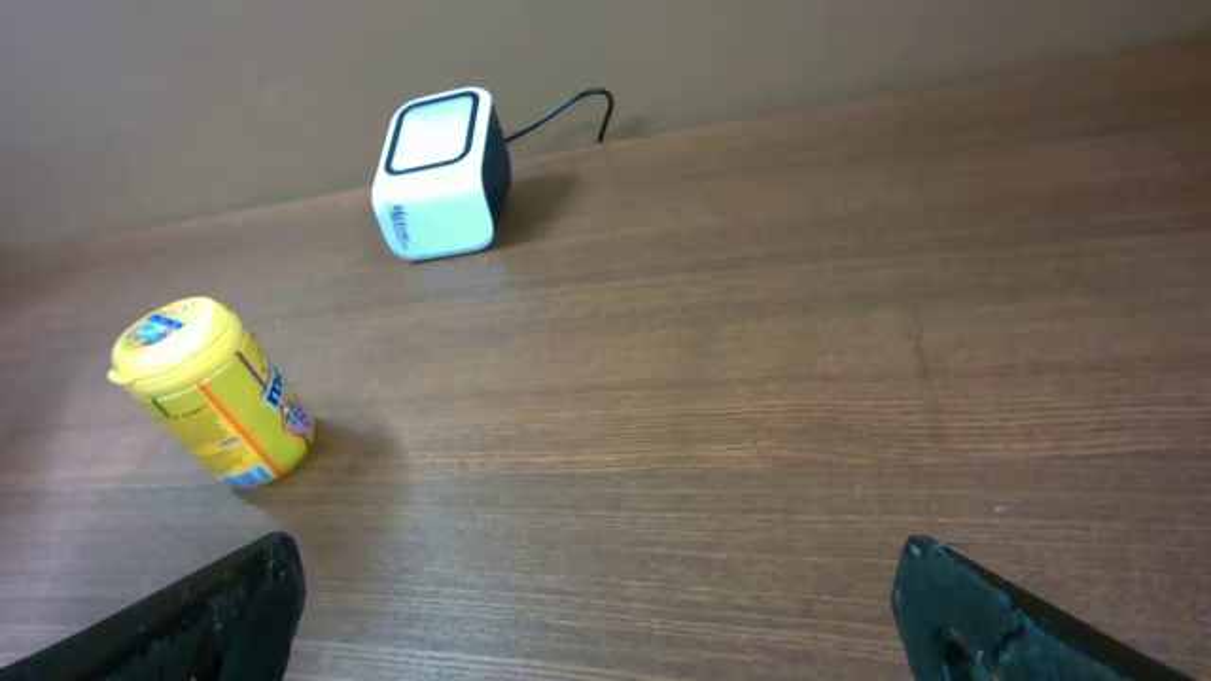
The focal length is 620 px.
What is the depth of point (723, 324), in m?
0.338
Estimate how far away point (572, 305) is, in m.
0.385
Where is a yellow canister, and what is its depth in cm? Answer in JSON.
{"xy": [195, 369], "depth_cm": 27.6}
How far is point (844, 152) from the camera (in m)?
0.455
